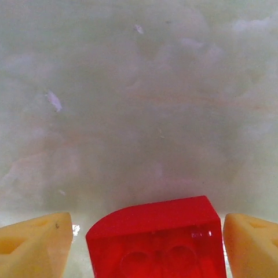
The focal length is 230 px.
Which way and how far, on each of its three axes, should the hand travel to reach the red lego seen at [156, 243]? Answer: 0.3 cm right, 0.1 cm down, 1.5 cm back
